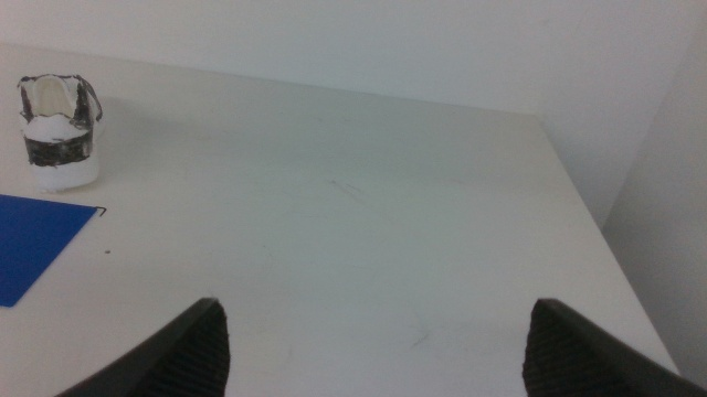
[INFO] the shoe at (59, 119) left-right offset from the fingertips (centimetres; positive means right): -22.1
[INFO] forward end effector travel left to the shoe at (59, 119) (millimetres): 259
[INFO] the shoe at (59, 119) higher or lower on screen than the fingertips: higher
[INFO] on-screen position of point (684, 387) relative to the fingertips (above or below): below
